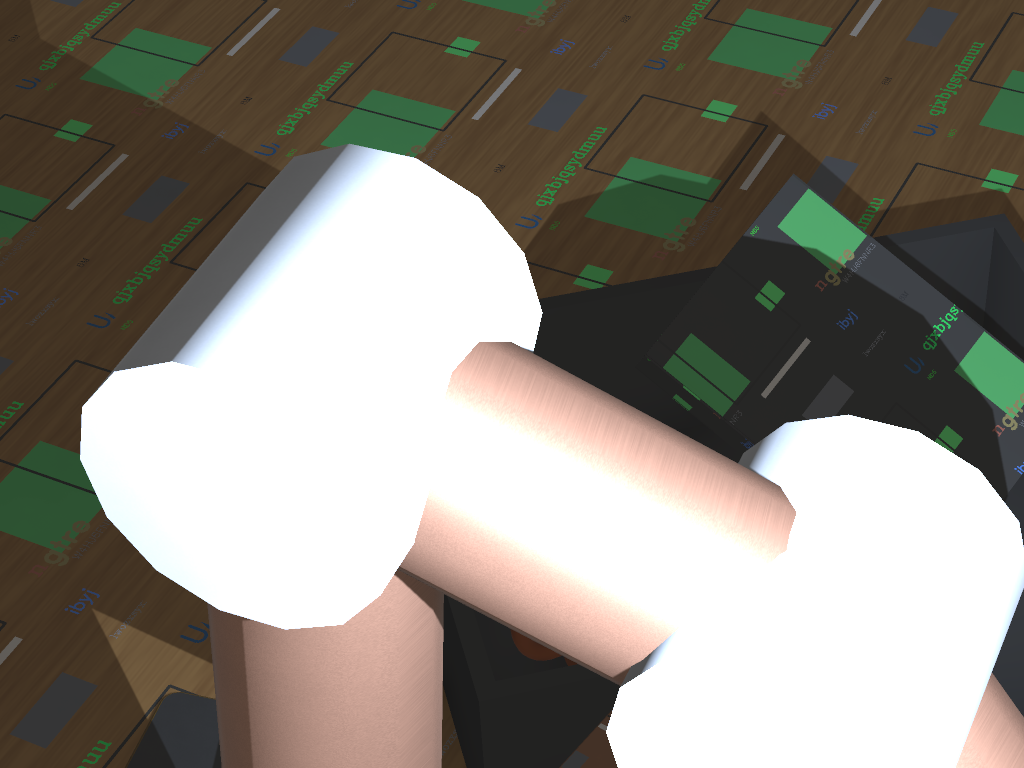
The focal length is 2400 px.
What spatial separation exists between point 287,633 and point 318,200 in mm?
131

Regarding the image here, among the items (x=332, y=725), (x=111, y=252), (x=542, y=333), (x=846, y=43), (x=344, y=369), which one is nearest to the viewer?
(x=344, y=369)

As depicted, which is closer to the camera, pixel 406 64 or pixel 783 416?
pixel 783 416

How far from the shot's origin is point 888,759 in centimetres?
65.0

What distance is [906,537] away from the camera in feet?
2.25

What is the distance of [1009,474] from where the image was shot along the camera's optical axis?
1308 mm

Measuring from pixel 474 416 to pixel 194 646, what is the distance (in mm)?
766

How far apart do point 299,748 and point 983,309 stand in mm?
858

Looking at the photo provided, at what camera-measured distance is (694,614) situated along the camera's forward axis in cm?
67.1

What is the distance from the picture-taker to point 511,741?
1222 mm

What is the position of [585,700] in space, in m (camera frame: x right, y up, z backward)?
(0.037, -0.160, -1.215)

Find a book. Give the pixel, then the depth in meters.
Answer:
(837,343), 1.310 meters

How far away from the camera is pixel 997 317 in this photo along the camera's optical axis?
1.49 m

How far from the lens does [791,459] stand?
715 millimetres

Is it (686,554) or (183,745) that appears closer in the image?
(686,554)

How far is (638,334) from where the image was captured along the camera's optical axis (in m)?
1.46

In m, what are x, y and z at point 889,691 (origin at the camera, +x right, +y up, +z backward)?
(0.102, -0.083, -0.651)

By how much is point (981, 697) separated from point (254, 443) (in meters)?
0.23
